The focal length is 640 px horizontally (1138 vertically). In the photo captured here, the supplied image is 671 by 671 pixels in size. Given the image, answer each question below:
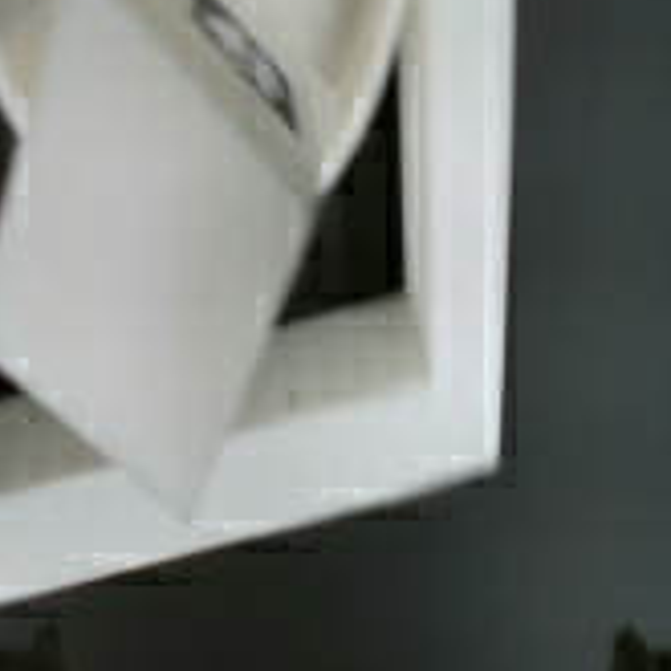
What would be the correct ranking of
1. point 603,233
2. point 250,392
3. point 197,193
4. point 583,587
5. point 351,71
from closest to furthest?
point 197,193, point 351,71, point 250,392, point 603,233, point 583,587

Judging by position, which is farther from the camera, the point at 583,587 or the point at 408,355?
the point at 583,587

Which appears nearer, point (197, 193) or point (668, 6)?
point (197, 193)

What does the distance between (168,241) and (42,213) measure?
0.054 feet

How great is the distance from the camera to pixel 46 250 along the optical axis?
8.4 centimetres

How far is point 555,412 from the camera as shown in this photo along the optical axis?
0.740ft

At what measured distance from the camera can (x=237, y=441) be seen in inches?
6.76

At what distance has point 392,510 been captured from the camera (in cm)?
22.6

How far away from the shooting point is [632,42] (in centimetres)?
19.4

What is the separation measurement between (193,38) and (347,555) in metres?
0.15

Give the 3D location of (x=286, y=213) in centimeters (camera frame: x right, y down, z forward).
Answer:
(-0.7, -0.9, 8.8)

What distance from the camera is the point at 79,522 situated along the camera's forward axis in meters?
0.17

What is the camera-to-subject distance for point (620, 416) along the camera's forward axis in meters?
0.23

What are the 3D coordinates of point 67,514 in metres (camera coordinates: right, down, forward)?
(-0.072, 0.027, 0.169)

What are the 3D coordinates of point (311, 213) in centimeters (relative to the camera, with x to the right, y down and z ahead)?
(-0.3, -1.0, 9.0)

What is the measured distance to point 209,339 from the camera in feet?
0.30

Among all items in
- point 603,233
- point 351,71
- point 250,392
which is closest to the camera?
point 351,71

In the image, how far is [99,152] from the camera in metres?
0.08

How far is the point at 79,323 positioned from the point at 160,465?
17 mm

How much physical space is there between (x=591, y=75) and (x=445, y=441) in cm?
7.5

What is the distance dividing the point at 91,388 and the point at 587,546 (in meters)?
0.20

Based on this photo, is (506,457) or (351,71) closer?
(351,71)
